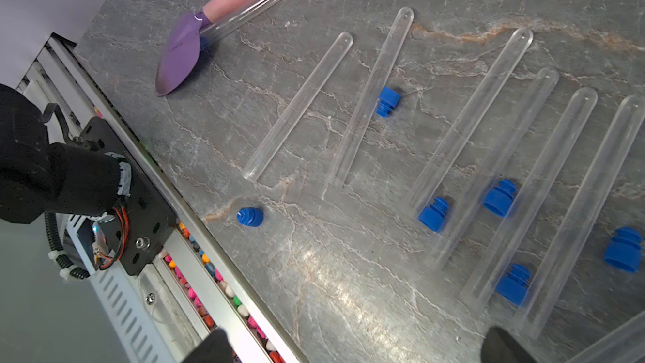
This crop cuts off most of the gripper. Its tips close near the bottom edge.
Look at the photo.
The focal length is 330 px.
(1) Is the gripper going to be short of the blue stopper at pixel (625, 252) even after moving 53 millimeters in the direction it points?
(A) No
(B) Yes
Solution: B
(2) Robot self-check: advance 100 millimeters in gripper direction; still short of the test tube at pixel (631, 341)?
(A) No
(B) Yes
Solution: A
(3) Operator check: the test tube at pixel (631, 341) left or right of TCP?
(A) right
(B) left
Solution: A
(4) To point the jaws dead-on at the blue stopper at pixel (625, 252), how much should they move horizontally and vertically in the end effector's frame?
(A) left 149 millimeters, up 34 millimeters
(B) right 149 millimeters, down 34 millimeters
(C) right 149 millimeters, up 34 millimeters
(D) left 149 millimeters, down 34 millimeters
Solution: B
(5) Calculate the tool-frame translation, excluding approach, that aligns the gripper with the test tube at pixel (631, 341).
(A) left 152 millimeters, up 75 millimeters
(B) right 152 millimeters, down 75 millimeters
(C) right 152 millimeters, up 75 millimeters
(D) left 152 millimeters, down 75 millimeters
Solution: B
